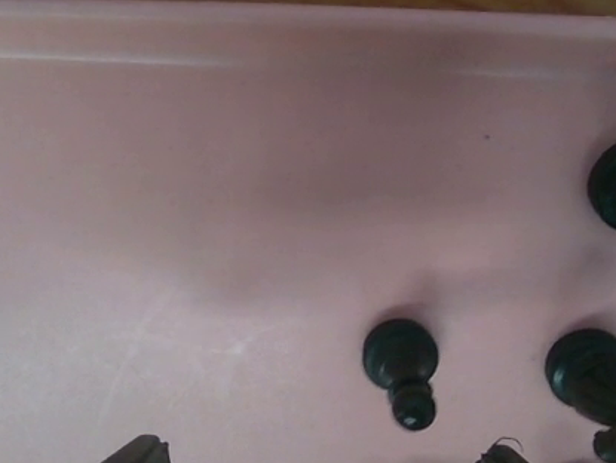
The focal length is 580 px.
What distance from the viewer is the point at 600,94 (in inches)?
4.08

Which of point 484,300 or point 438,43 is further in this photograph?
point 484,300

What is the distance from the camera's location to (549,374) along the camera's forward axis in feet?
0.393

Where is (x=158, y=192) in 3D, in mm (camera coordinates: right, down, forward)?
(-28, -7, 111)

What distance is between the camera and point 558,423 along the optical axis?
0.416 feet

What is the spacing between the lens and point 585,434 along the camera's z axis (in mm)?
128

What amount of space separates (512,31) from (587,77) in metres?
0.019

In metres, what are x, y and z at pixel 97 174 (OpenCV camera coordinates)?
(-0.039, -0.011, 0.110)

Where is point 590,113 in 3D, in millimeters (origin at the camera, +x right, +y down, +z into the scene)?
(51, -21, 105)

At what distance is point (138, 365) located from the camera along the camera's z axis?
0.124 metres

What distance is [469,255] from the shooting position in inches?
4.49

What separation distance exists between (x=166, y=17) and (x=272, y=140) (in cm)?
2.7

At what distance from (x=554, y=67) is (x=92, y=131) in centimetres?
8.3

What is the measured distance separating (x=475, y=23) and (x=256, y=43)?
36mm

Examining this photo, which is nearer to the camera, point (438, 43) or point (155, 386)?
point (438, 43)

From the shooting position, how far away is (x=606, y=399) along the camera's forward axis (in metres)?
0.106

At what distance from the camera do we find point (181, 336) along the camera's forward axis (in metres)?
0.121

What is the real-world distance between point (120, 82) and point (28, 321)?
0.178ft

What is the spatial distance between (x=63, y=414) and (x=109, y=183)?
0.185 ft

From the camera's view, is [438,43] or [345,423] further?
[345,423]

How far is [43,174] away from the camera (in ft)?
0.363
